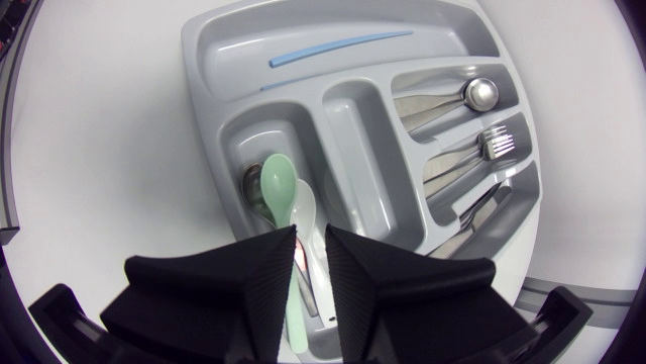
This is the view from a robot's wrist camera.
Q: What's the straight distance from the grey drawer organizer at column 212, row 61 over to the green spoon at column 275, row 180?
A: 4 inches
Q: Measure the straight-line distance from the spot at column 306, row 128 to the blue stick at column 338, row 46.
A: 4 inches
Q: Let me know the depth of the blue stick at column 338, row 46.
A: 7 inches
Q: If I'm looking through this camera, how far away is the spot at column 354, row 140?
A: 6 inches
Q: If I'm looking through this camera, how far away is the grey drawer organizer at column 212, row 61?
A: 6 inches
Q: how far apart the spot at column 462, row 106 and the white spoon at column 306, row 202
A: 8 inches
